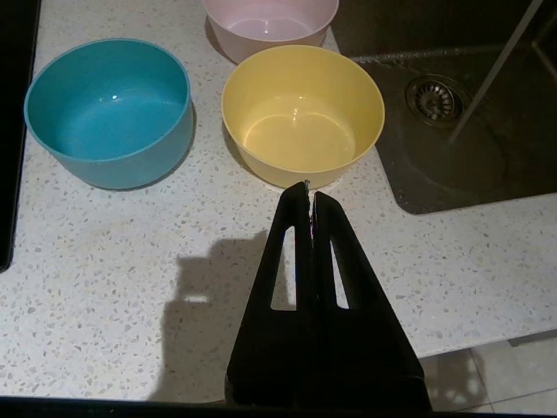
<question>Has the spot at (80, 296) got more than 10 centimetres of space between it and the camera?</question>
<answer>yes</answer>
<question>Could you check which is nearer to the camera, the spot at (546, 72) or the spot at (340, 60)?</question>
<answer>the spot at (340, 60)</answer>
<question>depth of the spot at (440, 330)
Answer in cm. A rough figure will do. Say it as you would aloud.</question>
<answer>twenty-seven centimetres</answer>
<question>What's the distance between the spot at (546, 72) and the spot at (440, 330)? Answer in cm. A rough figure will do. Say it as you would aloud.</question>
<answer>thirty-one centimetres</answer>
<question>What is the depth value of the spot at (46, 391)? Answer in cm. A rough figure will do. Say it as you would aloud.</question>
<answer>twenty-four centimetres</answer>
